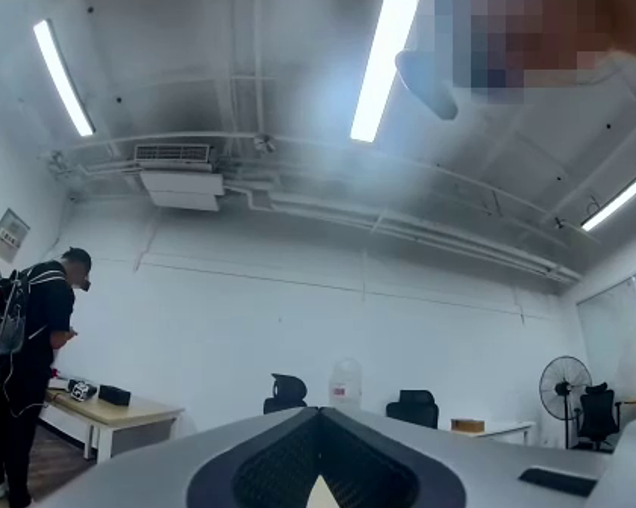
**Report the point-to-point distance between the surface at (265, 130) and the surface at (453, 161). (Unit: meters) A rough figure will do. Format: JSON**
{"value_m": 2.3}

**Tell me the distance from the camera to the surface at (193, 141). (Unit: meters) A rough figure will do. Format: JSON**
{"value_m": 2.3}

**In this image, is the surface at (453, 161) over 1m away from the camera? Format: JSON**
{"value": true}

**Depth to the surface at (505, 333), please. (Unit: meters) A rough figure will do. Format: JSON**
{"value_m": 2.4}

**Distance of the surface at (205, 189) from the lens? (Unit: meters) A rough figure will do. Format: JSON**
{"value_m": 2.4}

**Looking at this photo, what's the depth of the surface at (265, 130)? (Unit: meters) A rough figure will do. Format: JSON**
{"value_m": 2.5}

